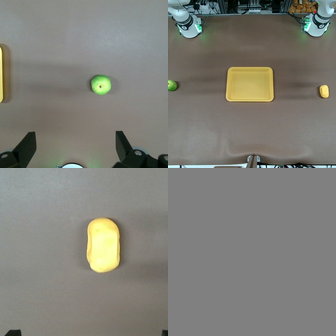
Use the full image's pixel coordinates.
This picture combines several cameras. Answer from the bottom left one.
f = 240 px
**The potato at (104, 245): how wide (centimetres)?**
My estimate is 5.2 cm.

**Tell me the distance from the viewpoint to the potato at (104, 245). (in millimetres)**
It's about 366 mm away.

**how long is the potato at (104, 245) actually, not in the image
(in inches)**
It's 3.4 in long.

